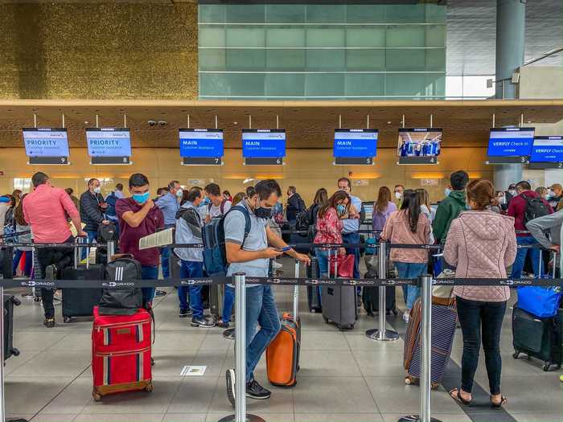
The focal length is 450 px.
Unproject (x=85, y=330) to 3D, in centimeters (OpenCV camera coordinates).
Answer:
(-243, 149, 562)

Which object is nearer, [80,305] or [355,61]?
[80,305]

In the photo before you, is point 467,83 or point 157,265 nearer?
point 157,265

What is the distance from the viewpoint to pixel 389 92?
1105 centimetres

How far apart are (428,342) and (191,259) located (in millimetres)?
3440

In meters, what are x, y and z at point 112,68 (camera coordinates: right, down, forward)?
(-4.48, -3.76, 11.98)

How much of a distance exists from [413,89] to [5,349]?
32.4 feet

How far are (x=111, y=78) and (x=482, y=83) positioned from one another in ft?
32.2

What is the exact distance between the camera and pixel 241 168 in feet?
54.5

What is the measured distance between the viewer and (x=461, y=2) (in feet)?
48.5

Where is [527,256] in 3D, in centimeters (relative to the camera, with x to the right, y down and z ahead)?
(501, 92, 923)

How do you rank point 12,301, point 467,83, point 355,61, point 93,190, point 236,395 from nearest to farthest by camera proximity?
point 236,395
point 12,301
point 93,190
point 355,61
point 467,83

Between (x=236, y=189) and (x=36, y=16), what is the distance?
26.3ft

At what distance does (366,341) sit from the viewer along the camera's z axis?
5242mm

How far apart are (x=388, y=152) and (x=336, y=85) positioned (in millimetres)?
6129

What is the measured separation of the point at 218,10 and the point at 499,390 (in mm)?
10861

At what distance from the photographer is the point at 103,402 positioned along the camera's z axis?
3.64 metres

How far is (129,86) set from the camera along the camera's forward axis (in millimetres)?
12023

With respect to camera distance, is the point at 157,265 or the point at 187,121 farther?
the point at 187,121

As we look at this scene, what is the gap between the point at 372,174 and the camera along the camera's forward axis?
16.5m

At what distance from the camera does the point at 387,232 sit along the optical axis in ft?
18.7

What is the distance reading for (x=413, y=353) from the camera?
4.01 meters

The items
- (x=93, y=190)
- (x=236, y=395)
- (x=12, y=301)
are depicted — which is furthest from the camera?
(x=93, y=190)
